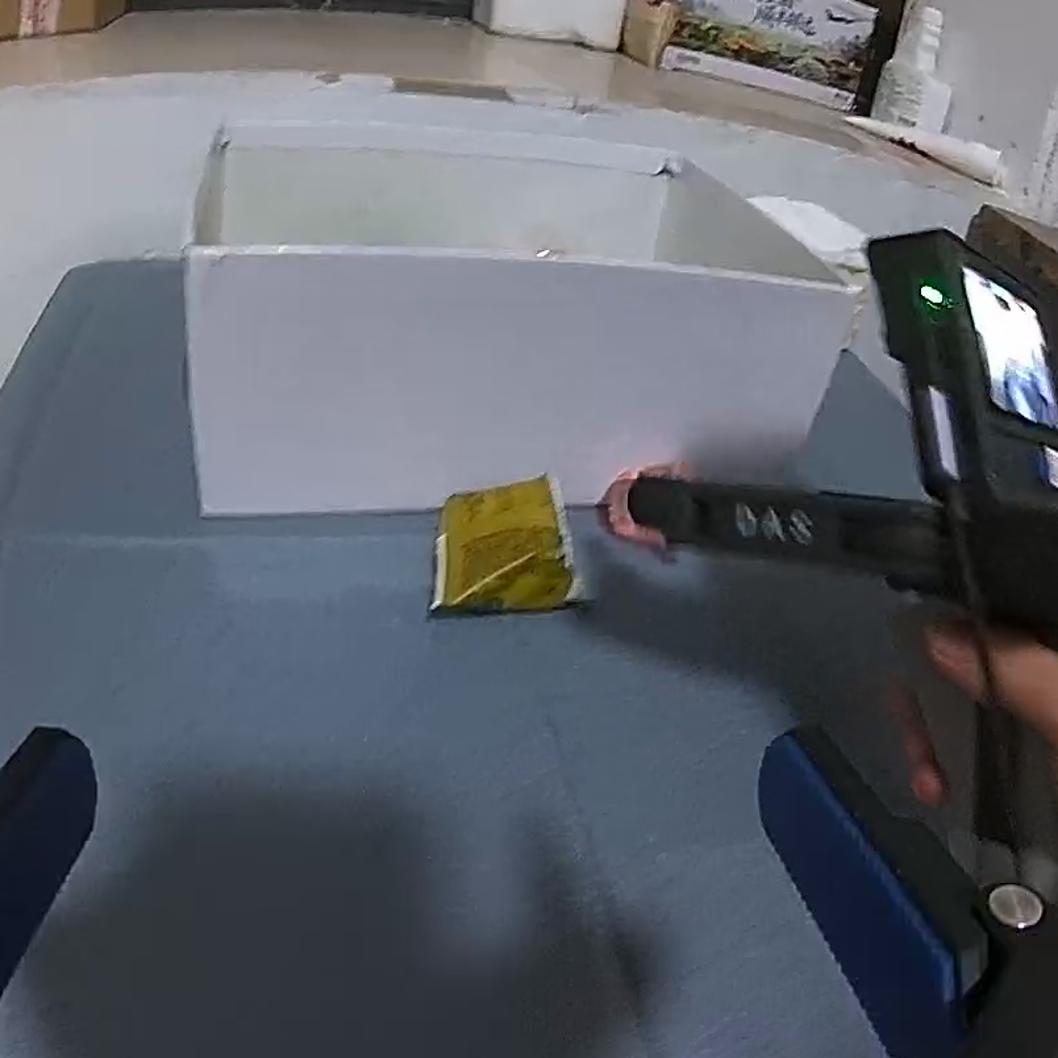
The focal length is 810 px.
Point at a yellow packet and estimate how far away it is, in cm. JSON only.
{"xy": [505, 542], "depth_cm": 29.7}
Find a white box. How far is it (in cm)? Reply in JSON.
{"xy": [513, 378], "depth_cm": 31.0}
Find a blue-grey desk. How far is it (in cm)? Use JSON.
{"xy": [211, 771], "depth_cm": 23.7}
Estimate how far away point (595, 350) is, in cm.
30.8
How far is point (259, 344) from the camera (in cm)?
28.2
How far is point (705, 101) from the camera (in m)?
0.64
